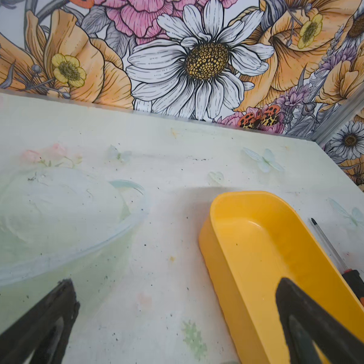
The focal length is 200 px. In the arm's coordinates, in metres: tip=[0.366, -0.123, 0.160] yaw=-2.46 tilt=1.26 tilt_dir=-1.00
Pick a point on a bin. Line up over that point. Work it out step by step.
Bin: pixel (255, 239)
Going straight down, the gripper lands at: (126, 341)
Gap right in the picture ≈ 0.186 m
Gap up in the picture ≈ 0.132 m
Picture right, in the arm's axes = (cos(yaw), sin(yaw)) = (cos(-2.46), sin(-2.46)) = (-0.777, -0.630)
Picture up, in the arm's axes = (-sin(yaw), cos(yaw)) = (0.630, -0.777)
Move = gap right · picture right + gap up · picture up = 0.186 · (-0.777, -0.630) + 0.132 · (0.630, -0.777) = (-0.061, -0.220) m
New position = tip + move = (0.366, -0.123) + (-0.061, -0.220) = (0.305, -0.343) m
Distance to move = √((-0.061)² + (-0.220)²) = 0.228 m
Lined up before the move (within 0.02 m)? 0.228 ≥ 0.02, so no
